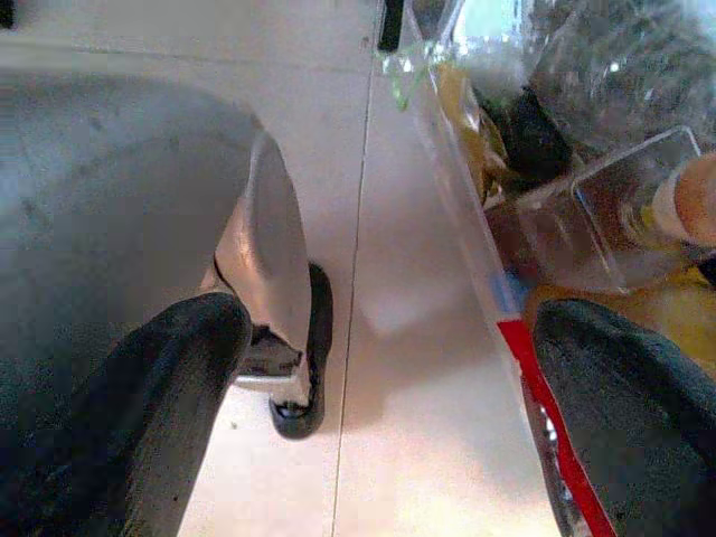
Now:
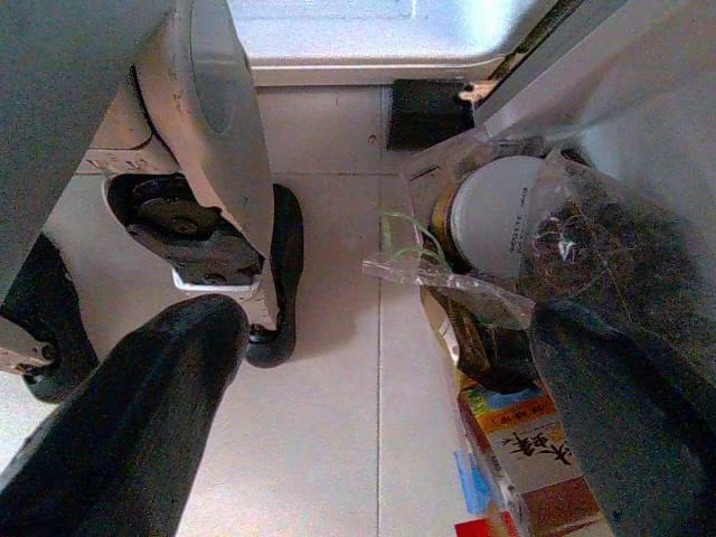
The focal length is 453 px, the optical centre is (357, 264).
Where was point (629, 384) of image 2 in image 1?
on the gripper
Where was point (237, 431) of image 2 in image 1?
hidden
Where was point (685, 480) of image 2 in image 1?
on the gripper
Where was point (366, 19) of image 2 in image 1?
out of view
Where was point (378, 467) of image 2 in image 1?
[352, 348]
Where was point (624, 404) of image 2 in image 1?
on the gripper
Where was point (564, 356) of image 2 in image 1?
on the gripper
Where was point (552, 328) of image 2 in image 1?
on the gripper
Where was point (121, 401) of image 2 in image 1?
on the gripper
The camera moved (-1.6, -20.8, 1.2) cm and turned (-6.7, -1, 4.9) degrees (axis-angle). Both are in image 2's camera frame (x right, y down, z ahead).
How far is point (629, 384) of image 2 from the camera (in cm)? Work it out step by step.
In image 1: it moves with the camera, so can't triangulate
Estimated depth ≈ 6.9 cm
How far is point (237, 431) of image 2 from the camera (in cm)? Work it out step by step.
In image 1: hidden, so can't triangulate
Estimated depth ≈ 54.1 cm
